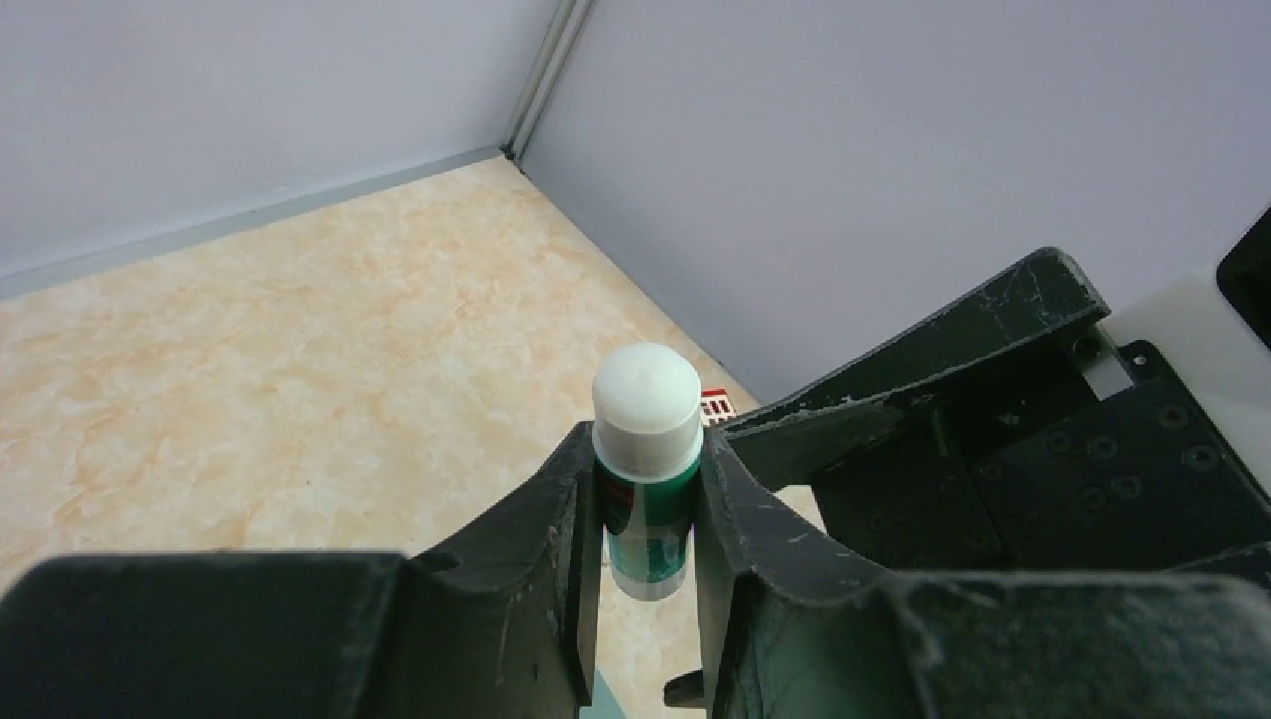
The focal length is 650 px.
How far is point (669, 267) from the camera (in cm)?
88.4
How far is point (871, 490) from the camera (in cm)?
19.3
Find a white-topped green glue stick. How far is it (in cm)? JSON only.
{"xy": [646, 388], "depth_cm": 10.4}
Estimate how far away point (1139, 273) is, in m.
0.608
